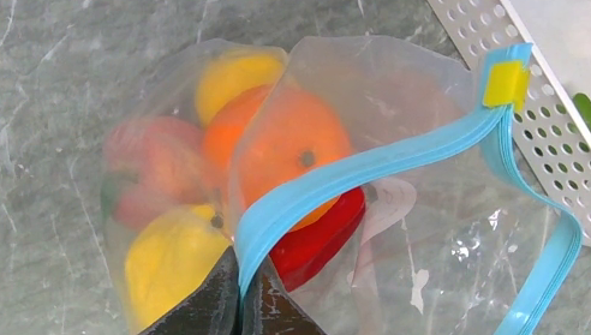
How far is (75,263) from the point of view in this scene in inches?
13.33

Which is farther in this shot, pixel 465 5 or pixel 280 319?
pixel 465 5

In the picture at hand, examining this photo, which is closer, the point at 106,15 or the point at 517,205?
the point at 106,15

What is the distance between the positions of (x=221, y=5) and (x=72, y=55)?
0.108m

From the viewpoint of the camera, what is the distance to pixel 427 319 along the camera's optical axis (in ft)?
1.274

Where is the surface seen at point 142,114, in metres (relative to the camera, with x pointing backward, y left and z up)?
(-0.353, 0.105, 0.036)

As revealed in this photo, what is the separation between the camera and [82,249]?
34.0 centimetres

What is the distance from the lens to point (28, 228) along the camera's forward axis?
33.3cm

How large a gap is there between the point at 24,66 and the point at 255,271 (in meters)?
0.294

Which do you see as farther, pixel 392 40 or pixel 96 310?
pixel 392 40

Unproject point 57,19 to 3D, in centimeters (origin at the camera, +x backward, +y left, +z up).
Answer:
(-34.5, 16.0, 9.9)

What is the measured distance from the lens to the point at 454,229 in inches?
15.59

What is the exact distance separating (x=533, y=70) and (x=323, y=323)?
22.0 cm

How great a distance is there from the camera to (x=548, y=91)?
33.9 cm

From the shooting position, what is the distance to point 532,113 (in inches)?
14.72

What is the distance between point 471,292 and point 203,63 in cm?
26.2

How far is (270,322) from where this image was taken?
0.088 metres
